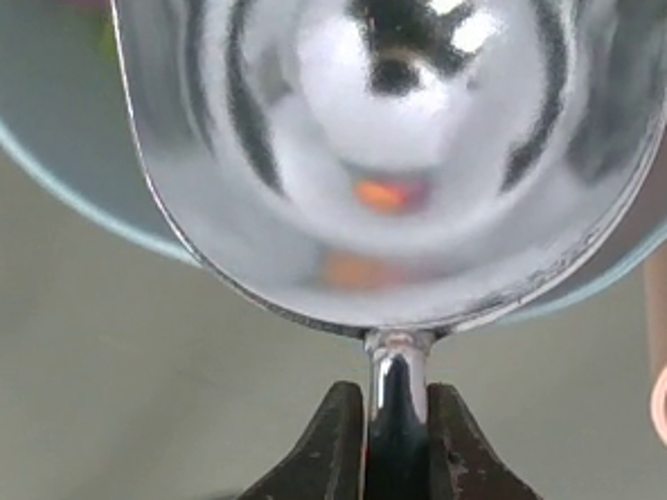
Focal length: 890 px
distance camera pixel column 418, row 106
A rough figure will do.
0.10 m
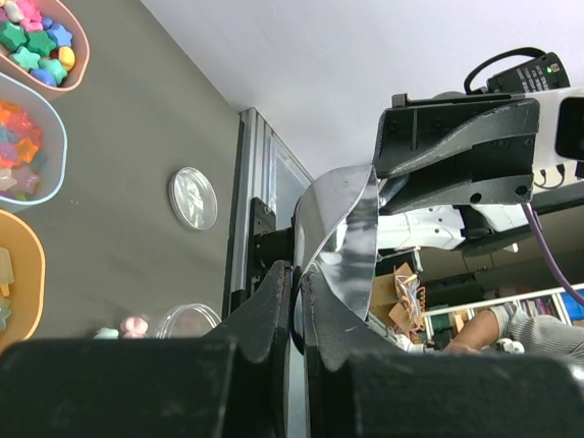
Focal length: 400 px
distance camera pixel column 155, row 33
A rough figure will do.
0.57 m
